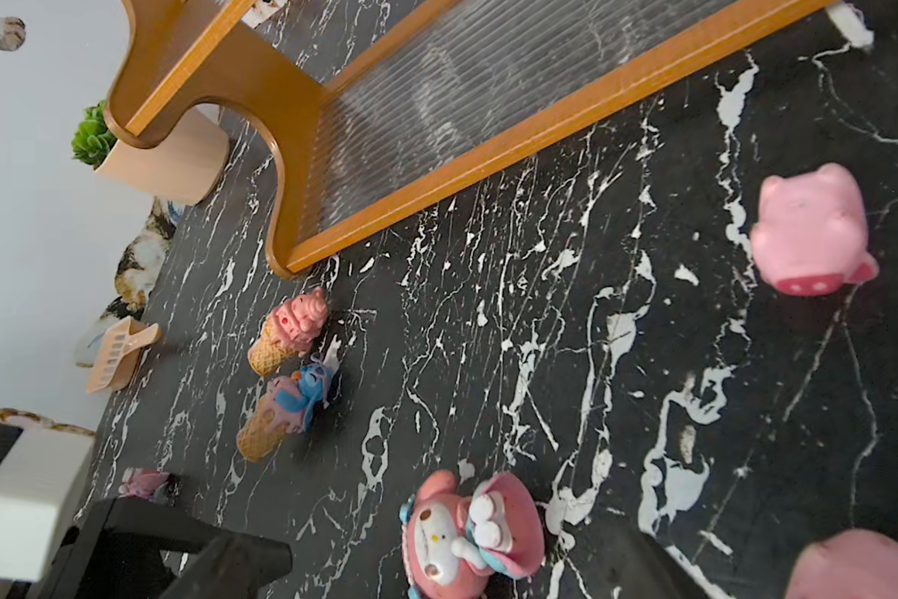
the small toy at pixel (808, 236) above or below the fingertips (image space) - above
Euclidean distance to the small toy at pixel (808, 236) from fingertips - 15.3 cm
